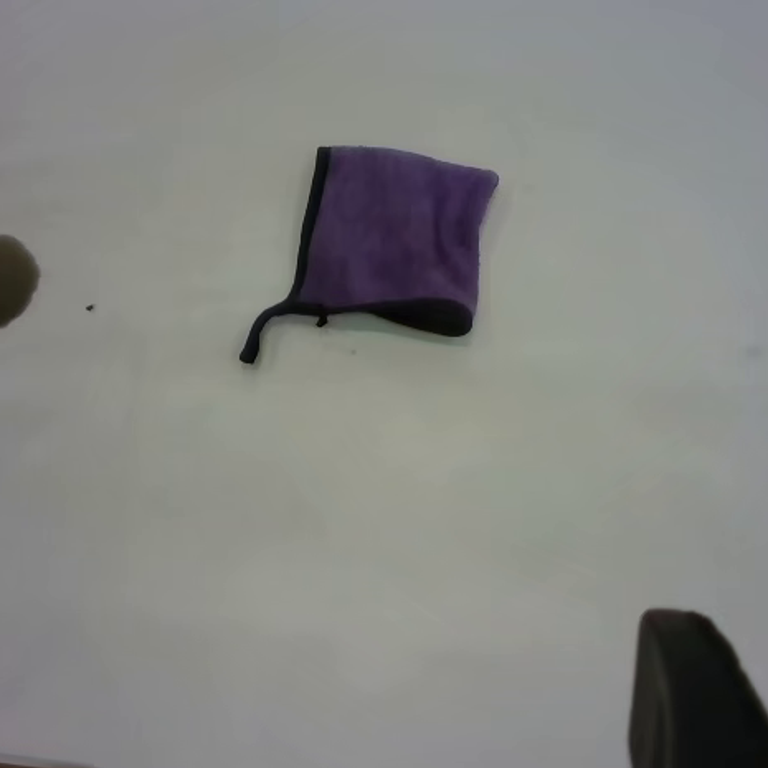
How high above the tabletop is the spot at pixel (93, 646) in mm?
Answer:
0mm.
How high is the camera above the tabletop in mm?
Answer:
474mm.
